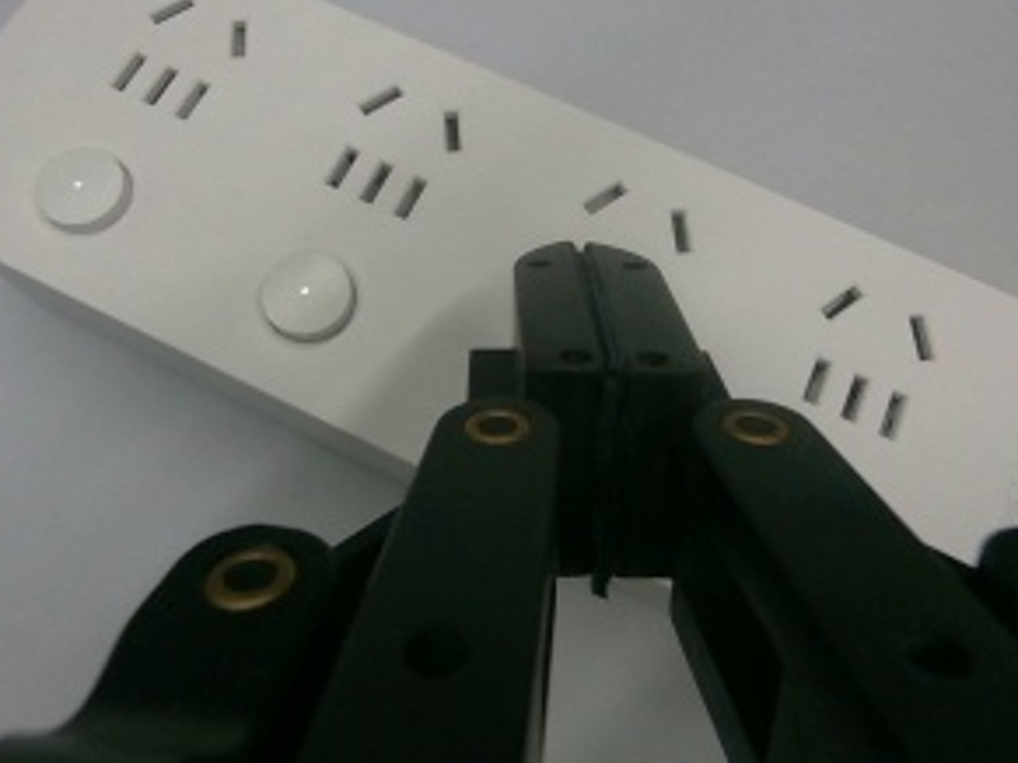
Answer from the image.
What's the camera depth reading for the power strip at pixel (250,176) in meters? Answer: 0.126 meters.
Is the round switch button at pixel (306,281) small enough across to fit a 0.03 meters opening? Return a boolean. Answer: True
